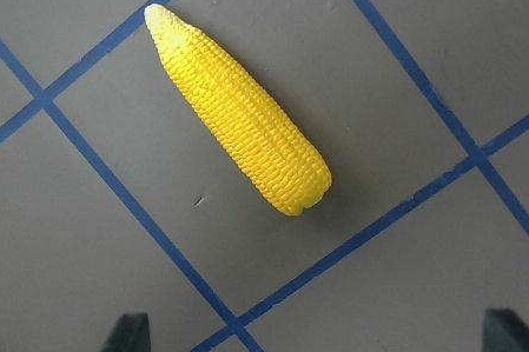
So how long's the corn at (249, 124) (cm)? approx. 18.3 centimeters
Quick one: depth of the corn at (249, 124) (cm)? approx. 37.5 centimeters
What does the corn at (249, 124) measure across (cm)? approx. 4.6 centimeters
